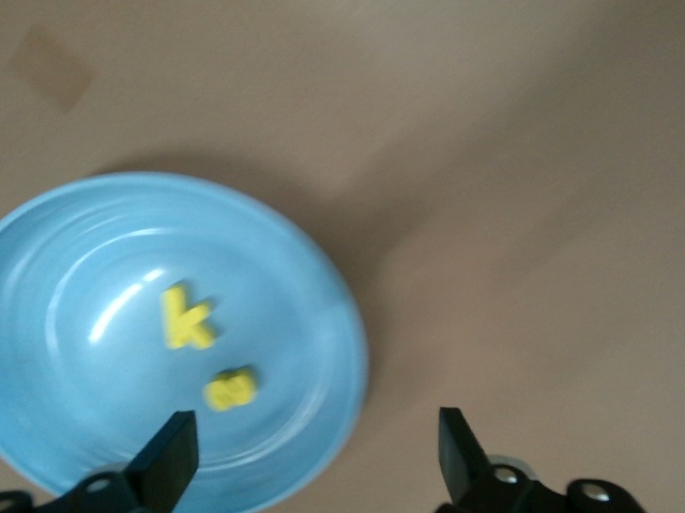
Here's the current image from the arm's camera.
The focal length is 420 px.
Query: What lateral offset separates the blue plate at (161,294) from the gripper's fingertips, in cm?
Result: left 8.5 centimetres
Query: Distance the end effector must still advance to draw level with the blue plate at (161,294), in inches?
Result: 2.0 inches
